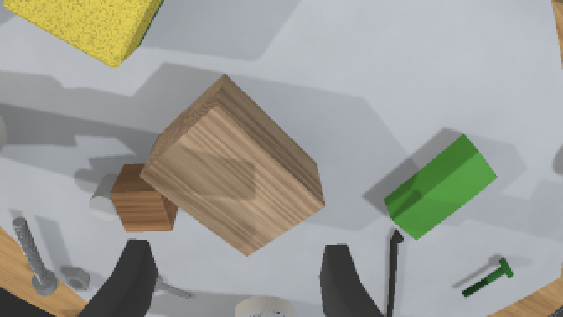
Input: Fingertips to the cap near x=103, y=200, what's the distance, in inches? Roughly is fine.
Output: 4 inches
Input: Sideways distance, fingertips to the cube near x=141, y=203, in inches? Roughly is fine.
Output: 2 inches left
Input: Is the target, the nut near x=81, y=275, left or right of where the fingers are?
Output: Left
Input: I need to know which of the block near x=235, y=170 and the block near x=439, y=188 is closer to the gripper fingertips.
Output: The block near x=235, y=170
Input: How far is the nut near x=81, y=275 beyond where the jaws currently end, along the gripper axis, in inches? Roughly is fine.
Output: 3 inches
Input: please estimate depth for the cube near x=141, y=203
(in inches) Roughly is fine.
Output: 8 inches
